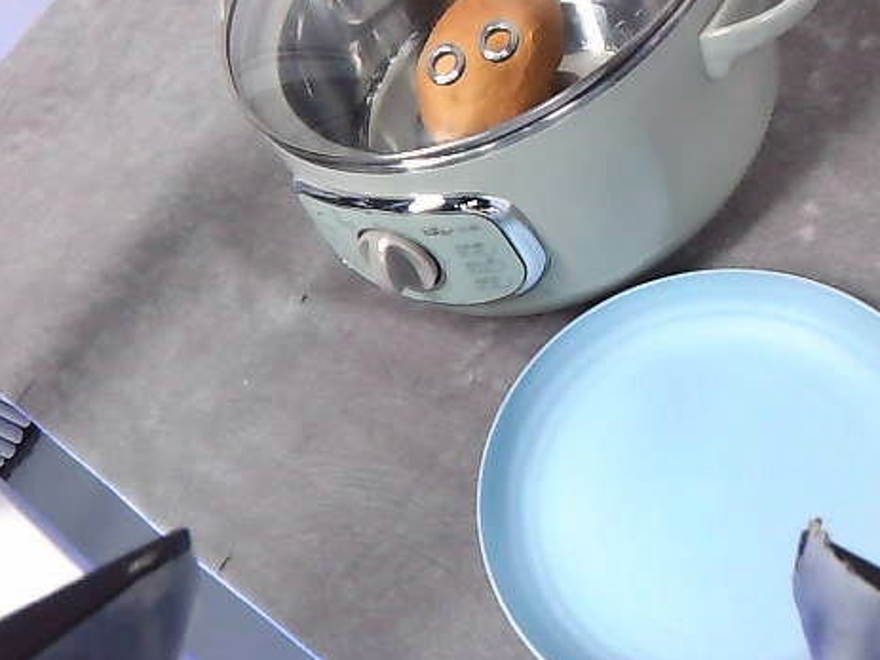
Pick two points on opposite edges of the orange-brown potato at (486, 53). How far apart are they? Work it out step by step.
True span ≈ 7.8 cm
Opposite edges: (417, 84), (563, 19)
Span in the image = √((563 - 417)² + (84 - 19)²) = 160 px
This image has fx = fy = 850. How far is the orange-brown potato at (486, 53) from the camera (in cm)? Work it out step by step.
Depth = focal length × true span / span in the image = 850 × 7.8 / 160 = 41.4 cm
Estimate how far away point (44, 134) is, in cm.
69.1
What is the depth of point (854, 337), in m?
0.37
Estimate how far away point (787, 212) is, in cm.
42.1
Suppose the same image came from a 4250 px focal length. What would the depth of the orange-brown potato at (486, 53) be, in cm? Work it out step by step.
Depth = focal length × true span / span in the image = 4250 × 7.8 / 160 = 207.2 cm
